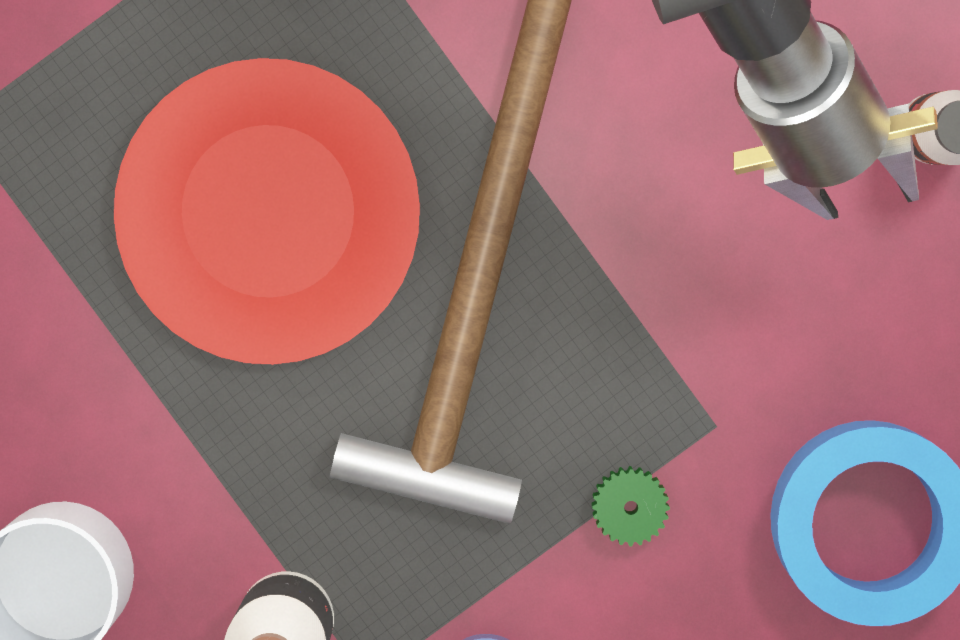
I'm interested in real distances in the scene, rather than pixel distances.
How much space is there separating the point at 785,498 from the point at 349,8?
384 millimetres

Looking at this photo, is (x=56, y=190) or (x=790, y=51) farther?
(x=56, y=190)

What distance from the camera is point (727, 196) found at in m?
1.989

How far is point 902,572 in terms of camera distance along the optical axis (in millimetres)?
1997

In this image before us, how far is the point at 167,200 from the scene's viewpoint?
78.00 inches

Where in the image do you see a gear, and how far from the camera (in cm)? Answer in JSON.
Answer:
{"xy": [636, 519], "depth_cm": 197.8}

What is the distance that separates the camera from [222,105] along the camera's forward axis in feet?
6.481

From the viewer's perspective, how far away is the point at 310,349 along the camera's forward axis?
6.494 feet

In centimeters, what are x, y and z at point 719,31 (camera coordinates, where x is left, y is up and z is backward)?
(-11.7, 14.0, -164.1)

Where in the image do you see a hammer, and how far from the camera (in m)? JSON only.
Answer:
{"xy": [471, 303], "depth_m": 1.967}

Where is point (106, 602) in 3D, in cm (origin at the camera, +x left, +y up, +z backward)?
(22.1, -16.7, -199.7)

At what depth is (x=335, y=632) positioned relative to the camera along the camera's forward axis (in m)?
2.002

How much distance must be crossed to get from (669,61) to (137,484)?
0.402 metres

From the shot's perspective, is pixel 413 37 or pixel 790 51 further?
pixel 413 37

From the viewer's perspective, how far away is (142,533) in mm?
1999

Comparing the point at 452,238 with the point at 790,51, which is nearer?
the point at 790,51

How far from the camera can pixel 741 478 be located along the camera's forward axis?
1.998 meters

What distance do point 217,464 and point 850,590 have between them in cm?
37.9

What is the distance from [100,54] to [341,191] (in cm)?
16.3
